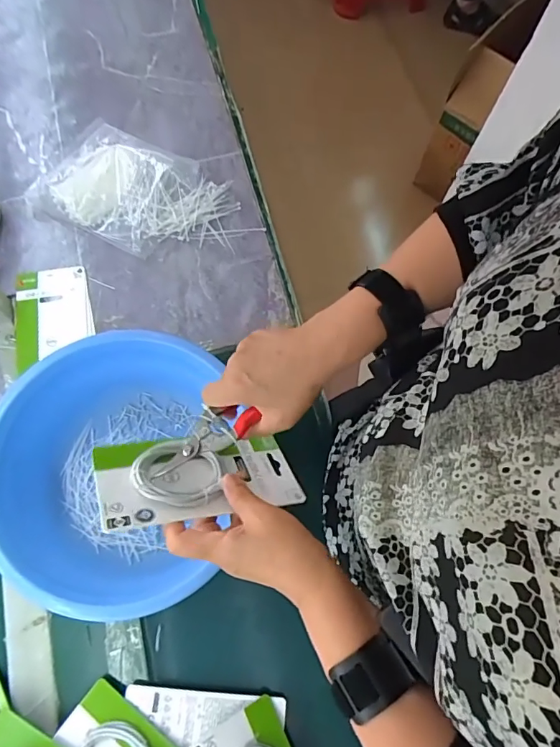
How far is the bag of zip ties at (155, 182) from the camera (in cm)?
73.1
